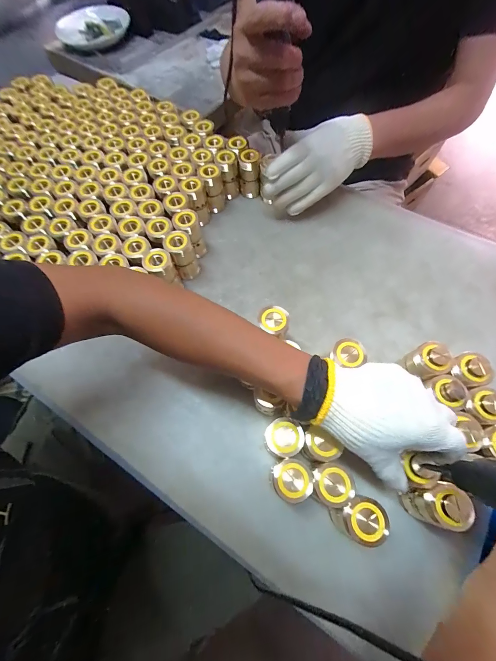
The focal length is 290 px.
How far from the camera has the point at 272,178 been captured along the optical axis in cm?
44.8

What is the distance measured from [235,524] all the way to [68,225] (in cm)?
47.8

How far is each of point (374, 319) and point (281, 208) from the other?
24.3 centimetres

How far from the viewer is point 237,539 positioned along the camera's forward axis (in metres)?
0.333

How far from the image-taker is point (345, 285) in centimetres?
45.6

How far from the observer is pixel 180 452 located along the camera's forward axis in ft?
1.212

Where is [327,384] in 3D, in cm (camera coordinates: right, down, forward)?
(7.0, 4.8, 25.5)

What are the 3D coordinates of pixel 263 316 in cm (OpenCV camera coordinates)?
(2.0, -1.8, 36.0)

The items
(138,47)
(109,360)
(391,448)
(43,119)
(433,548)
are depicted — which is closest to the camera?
(391,448)

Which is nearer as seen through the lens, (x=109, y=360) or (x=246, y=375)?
(x=246, y=375)

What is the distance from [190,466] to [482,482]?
29.4 cm

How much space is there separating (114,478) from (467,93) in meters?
0.907

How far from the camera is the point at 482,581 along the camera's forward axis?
173 mm

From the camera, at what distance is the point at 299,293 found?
45.5 centimetres

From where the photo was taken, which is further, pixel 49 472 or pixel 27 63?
pixel 27 63

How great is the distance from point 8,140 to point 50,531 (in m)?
0.683

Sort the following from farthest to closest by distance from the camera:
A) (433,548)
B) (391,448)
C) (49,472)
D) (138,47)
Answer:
(138,47) → (49,472) → (433,548) → (391,448)

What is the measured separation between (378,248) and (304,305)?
165mm

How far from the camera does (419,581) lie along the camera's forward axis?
0.305 m

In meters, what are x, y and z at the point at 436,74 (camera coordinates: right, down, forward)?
(0.411, -0.559, 0.624)

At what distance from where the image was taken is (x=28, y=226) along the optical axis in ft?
1.445

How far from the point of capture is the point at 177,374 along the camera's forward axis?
1.356ft
